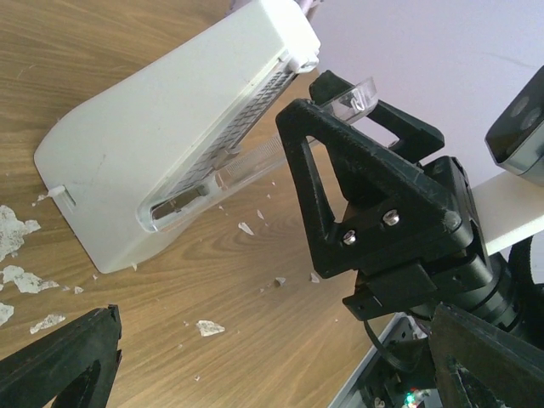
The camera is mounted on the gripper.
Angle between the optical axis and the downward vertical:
54 deg
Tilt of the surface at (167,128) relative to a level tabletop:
82 deg
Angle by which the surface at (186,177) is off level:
81 deg
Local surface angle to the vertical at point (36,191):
90 deg
